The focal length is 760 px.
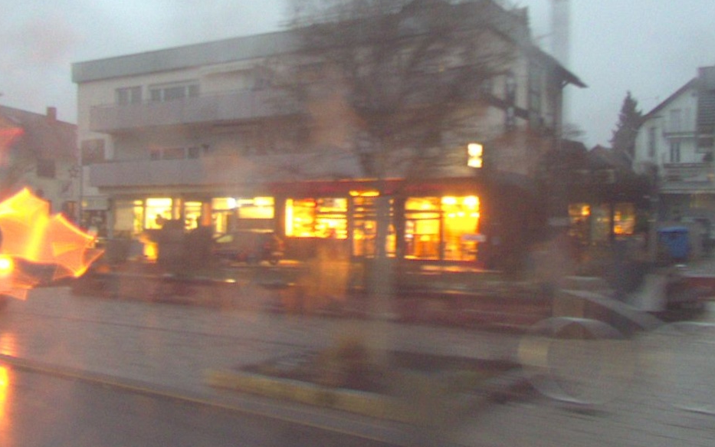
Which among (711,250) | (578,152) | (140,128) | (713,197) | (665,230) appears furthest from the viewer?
(713,197)

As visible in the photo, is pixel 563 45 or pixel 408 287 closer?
pixel 563 45

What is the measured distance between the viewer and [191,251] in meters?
16.9

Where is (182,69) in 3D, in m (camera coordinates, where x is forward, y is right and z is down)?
(37.03, -8.69, -7.37)

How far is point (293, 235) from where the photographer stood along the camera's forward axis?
3473cm

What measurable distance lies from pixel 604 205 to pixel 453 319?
4763 millimetres

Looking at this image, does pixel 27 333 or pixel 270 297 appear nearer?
pixel 27 333

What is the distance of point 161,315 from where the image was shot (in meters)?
12.7

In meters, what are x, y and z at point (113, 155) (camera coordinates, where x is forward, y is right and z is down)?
(39.62, -13.05, -3.53)

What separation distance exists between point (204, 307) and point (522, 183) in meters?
5.98

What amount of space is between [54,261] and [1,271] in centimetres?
796

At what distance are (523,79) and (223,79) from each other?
25017 mm

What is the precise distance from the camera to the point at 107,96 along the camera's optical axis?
3983 cm

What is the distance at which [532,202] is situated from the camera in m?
13.6

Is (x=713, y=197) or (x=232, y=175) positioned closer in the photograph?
(x=232, y=175)

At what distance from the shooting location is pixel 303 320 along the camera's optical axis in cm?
1193

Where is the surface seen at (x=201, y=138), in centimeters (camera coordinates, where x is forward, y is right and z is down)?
(3670, -766, -402)

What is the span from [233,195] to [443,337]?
2604 cm

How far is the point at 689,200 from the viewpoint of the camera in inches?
1753

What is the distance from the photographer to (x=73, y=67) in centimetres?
4052

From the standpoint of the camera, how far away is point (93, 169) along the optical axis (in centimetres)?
3828

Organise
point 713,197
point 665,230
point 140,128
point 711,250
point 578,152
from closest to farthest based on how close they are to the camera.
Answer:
point 578,152 < point 665,230 < point 711,250 < point 140,128 < point 713,197

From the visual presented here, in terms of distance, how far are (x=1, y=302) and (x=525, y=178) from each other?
9.15 m
